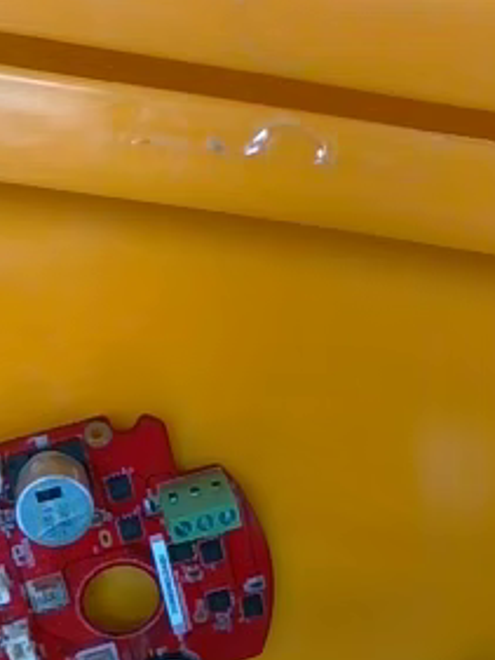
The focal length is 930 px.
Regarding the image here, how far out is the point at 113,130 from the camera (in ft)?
0.424

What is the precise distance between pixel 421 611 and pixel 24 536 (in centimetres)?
10.1

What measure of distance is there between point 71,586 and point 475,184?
131 millimetres

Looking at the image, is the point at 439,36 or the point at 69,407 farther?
the point at 69,407

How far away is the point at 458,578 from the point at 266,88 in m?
0.145

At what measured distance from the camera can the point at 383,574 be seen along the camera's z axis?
0.739 feet

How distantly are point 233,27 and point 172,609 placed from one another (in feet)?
0.459

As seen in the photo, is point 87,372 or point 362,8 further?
point 87,372

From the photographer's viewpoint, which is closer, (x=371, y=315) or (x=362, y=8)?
(x=362, y=8)

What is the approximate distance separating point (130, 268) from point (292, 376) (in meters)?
0.043

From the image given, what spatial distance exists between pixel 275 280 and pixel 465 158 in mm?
74

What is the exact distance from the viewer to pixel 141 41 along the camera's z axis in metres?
0.126

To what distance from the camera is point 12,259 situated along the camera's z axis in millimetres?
196

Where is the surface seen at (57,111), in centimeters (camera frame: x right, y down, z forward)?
(-2.6, -2.9, 12.8)

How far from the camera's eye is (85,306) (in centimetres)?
20.0

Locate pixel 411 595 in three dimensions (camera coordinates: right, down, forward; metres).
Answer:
(0.041, 0.067, 0.228)

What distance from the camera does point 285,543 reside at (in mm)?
221

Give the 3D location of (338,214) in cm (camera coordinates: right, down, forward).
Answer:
(1.3, -1.6, 13.5)

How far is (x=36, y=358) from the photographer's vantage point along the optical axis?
20.3 centimetres

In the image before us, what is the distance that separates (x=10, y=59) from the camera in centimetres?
12.7

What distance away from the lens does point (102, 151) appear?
13.0 cm
